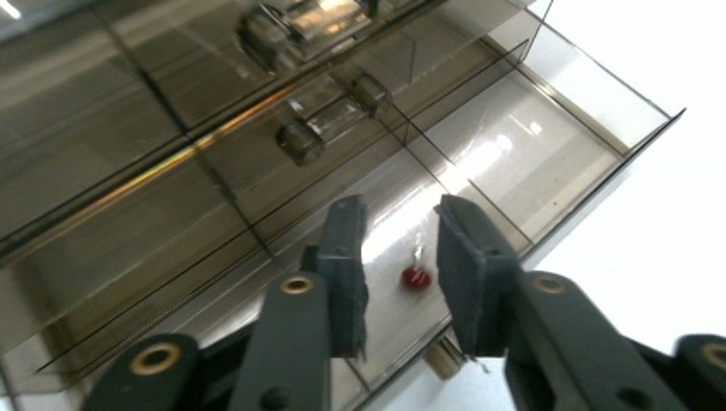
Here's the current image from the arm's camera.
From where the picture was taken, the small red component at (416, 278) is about 137 mm away.
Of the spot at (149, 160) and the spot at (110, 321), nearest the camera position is the spot at (149, 160).
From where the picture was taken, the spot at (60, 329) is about 126 mm away.
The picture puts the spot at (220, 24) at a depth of 70 mm.
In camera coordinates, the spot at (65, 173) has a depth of 71 mm.
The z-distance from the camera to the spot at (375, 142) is 160 mm.
